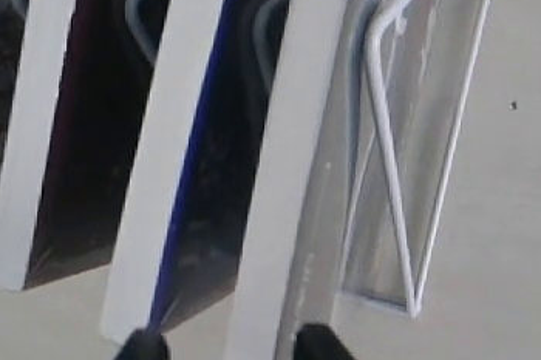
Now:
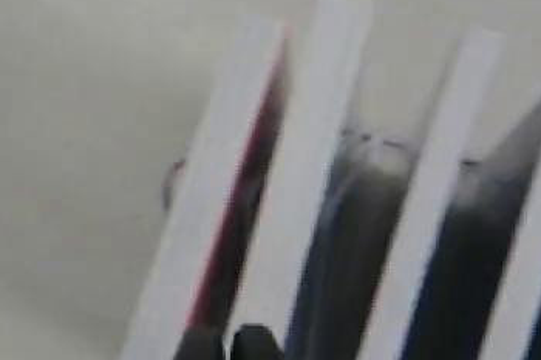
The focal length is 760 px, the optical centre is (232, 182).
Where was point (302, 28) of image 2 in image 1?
out of view
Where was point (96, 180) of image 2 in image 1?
hidden
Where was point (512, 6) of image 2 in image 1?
out of view
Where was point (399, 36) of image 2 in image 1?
out of view
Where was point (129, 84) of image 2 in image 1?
out of view
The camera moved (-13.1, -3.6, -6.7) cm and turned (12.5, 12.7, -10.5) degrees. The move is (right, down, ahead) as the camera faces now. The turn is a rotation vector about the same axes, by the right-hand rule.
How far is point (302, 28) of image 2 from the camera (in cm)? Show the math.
Same point in image 1: out of view, so can't triangulate
Depth ≈ 49.9 cm
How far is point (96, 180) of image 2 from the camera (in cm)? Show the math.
Same point in image 1: hidden, so can't triangulate
Depth ≈ 48.7 cm
